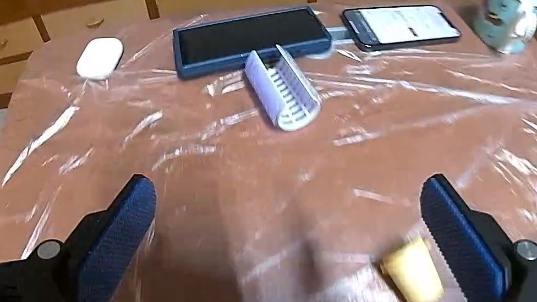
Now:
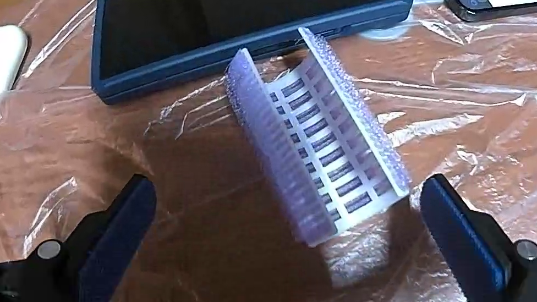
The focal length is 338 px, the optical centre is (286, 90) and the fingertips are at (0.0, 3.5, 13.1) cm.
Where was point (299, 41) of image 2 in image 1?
[275, 56]
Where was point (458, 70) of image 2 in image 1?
[355, 72]
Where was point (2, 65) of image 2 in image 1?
[109, 59]
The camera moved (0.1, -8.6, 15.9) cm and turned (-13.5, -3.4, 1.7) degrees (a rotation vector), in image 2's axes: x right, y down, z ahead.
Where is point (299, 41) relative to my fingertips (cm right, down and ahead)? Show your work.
Match in image 1: (275, 56)
Lens distortion: small
With the camera's turn undone = (275, 56) rotated by (13.5, 3.4, -1.7) degrees = (293, -28)
Shift in y = -28 − 41 = -69 px
Pixels from centre = -28 − 90 = -118 px
Depth = (focal length × move down − pixels from centre × move ahead) / shift = (338 × (-8.6) − (-118) × 15.9) / (-69) = (-2906.8 − (-1876.2)) / (-69) = -1030.6 / (-69) = 14.9 cm
Right of the camera = (x − centre x) × depth / focal length = (299 − 286) × 14.9 / 338 = 0.6 cm
Down from the camera = (y − centre y) × depth / focal length = (41 − 90) × 14.9 / 338 = -2.2 cm
From the fingertips = (right, down, depth) − fingertips = (0.6, -2.2, 14.9) − (0.0, 3.5, 13.1) = (0.6, -5.7, 1.8) cm
Between the fingers? no
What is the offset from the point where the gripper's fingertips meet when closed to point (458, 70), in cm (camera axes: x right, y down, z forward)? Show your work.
Match in image 1: (355, 72)
Lens distortion: large, but it mostly cancels out here
With the camera's turn undone = (355, 72) rotated by (13.5, 3.4, -1.7) degrees = (378, -14)
Shift in y = -14 − 70 = -84 px
Pixels from centre = -14 − 90 = -104 px
Depth = (focal length × move down − pixels from centre × move ahead) / shift = (338 × (-8.6) − (-104) × 15.9) / (-84) = (-2906.8 − (-1653.6)) / (-84) = -1253.2 / (-84) = 14.9 cm
Right of the camera ≈ 8.3 cm
Down from the camera ≈ -1.0 cm
From the fingertips = (right, down, depth) − fingertips = (8.3, -1.0, 14.9) − (0.0, 3.5, 13.1) = (8.3, -4.5, 1.8) cm
Between the fingers? no
